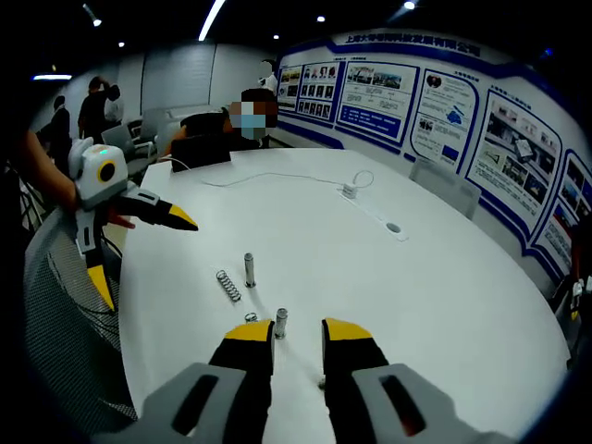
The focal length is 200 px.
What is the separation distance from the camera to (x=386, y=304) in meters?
0.271

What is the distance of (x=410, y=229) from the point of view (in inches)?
18.55

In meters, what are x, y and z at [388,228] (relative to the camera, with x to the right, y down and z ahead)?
(0.226, 0.000, 0.457)

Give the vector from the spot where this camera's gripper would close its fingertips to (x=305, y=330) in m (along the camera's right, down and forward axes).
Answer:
(0.004, 0.068, 0.100)

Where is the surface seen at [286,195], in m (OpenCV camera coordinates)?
(-0.035, -0.088, 0.508)

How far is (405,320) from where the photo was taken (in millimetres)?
247

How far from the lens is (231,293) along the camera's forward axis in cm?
24.2

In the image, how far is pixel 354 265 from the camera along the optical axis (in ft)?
1.102

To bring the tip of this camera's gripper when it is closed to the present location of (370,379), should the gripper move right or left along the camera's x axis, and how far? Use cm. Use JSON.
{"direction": "right", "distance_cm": 1.9}

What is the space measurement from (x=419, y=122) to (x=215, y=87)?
4.142 meters

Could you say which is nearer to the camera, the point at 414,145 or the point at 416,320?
the point at 416,320

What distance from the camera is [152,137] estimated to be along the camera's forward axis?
6.512 ft

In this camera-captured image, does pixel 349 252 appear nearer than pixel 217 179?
Yes

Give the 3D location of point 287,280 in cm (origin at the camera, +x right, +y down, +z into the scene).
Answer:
(-1.9, 7.8, 28.7)

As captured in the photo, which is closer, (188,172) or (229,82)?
(188,172)

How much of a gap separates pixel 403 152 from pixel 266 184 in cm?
206.1

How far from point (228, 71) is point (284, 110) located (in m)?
1.712

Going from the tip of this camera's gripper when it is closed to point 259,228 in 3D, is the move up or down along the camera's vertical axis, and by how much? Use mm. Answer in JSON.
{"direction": "up", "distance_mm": 62}

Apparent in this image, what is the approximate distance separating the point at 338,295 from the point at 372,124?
2.555 m

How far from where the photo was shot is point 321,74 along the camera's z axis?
2532 millimetres

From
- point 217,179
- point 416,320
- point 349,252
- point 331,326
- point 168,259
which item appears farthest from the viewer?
point 217,179

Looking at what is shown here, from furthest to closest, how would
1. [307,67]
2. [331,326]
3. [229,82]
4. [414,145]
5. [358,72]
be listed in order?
[229,82]
[307,67]
[358,72]
[414,145]
[331,326]

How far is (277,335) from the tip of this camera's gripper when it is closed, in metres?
0.113

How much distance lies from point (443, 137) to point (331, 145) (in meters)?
1.831

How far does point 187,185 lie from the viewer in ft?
1.600

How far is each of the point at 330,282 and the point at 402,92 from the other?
7.973 feet

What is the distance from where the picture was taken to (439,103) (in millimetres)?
1311
